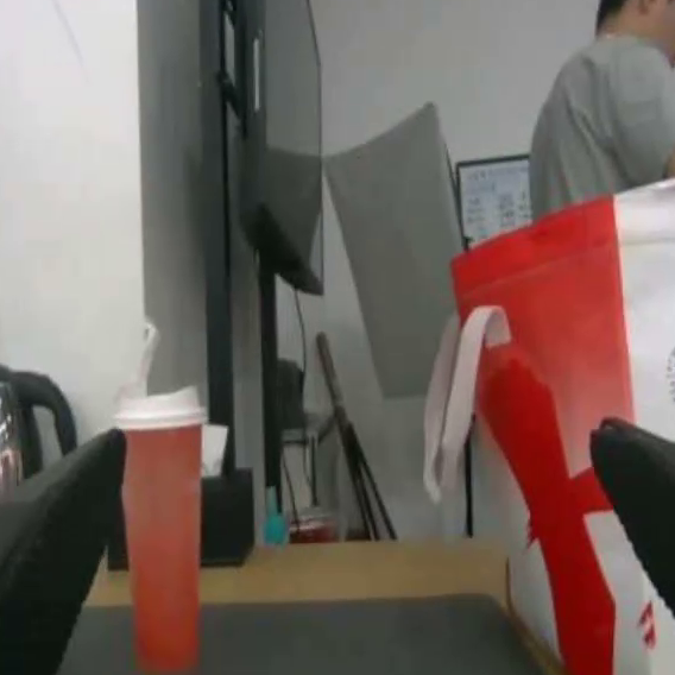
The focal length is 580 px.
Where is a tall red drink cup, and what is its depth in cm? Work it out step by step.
Position in the image: (162, 524)
Edges: (126, 534), (199, 528)
Span in the image = √((199 − 126)² + (534 − 528)²) = 73 px
True span ≈ 6.6 cm
Depth = focal length × true span / span in the image = 580 × 6.6 / 73 = 52.4 cm
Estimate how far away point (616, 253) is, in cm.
38.8
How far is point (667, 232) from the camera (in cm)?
38.4
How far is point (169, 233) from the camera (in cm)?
107.2
